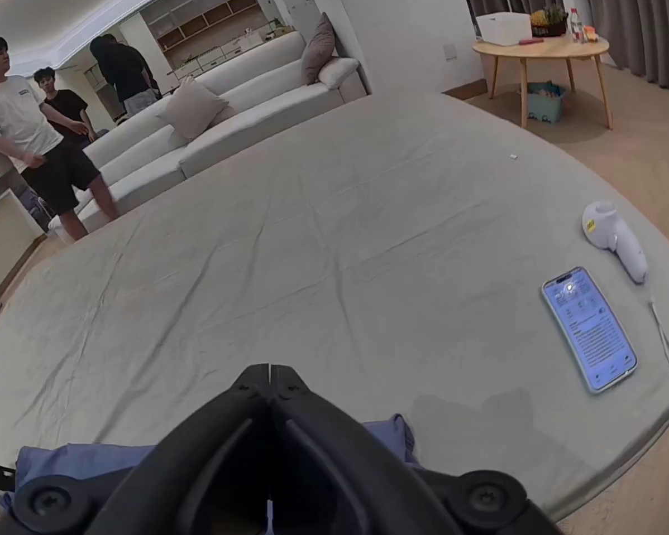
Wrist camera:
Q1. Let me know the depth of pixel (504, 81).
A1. It's 184.9 cm away.

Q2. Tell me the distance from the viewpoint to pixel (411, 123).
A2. About 75.7 cm.

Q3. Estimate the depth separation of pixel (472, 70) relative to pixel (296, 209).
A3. 109.2 cm, approximately.

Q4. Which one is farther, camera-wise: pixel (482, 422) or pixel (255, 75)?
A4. The farther one is pixel (255, 75).

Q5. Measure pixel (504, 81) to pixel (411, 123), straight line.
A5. Roughly 177.9 cm in a straight line.

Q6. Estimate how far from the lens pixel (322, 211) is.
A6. The depth is 61.2 cm.

